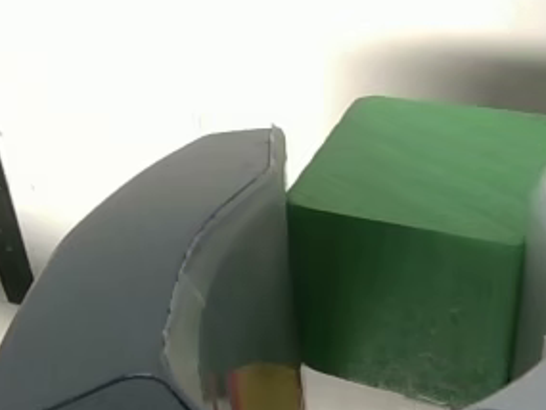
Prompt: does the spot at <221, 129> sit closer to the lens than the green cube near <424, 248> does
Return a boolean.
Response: false

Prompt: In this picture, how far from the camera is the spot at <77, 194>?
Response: 11.8in

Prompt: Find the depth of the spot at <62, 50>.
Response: 10.3in

